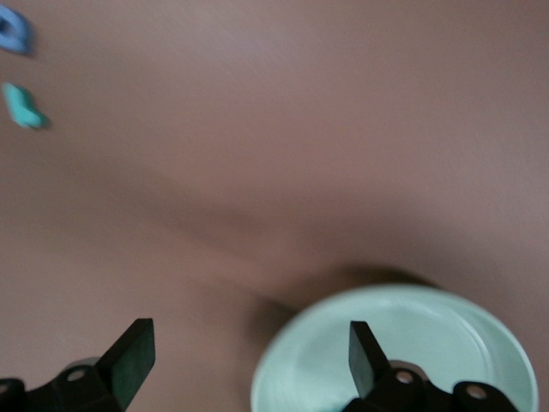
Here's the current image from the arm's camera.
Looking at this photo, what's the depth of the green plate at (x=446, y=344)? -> Roughly 24.0 centimeters.
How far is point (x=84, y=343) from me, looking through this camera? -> Roughly 27.2 centimeters.
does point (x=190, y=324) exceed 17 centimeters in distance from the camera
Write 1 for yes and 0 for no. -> 1
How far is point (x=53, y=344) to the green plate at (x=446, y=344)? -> Roughly 31.2 centimeters.
